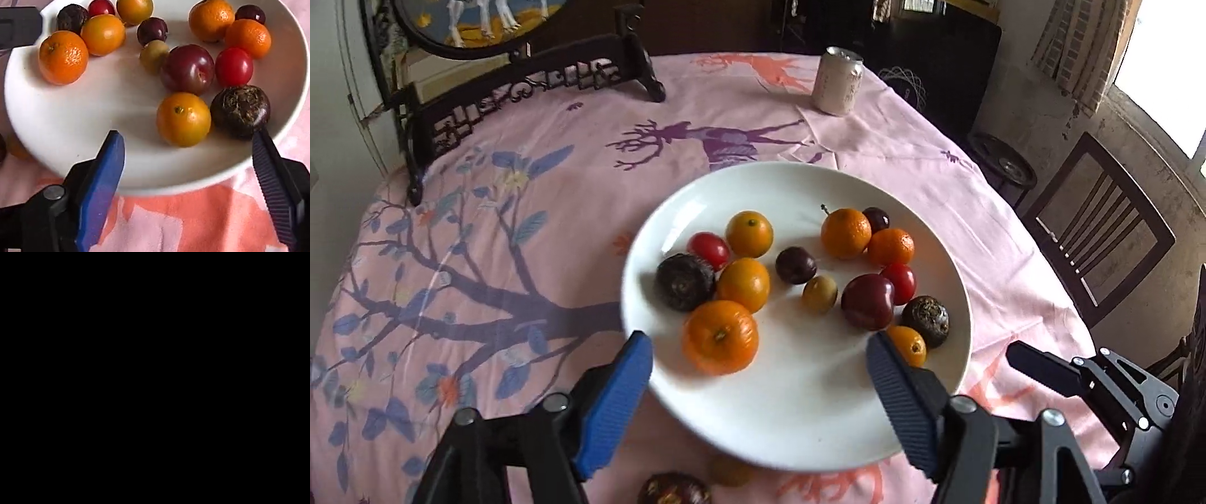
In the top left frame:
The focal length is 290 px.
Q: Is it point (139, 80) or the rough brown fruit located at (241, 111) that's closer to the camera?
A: The nearer one is the rough brown fruit located at (241, 111).
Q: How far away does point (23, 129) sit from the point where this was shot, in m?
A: 0.19 m, roughly.
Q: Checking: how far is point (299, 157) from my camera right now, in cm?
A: It's 18 cm away.
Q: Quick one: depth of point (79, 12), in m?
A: That's 0.24 m.
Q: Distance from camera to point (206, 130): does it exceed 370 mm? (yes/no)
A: no
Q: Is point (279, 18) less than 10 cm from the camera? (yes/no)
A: no
